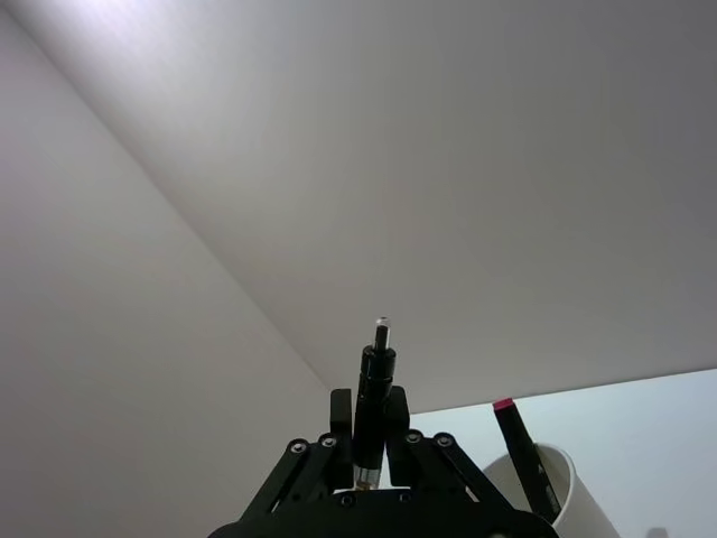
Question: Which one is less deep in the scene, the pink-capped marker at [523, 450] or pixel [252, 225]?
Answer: The pink-capped marker at [523, 450].

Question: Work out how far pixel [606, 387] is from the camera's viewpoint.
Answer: Around 48.9 centimetres.

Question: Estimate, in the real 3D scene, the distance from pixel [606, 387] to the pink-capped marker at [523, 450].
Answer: Around 26.5 centimetres.

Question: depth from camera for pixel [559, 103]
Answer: Around 35.3 centimetres.

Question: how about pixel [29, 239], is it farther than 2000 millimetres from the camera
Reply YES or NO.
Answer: NO.

